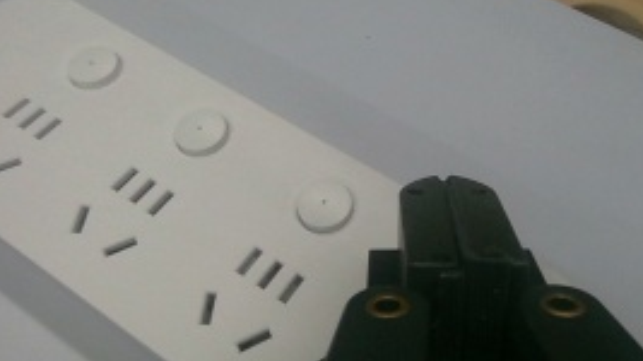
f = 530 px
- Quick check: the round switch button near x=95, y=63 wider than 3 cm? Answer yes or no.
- no
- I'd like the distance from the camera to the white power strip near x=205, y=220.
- ~13.0 cm
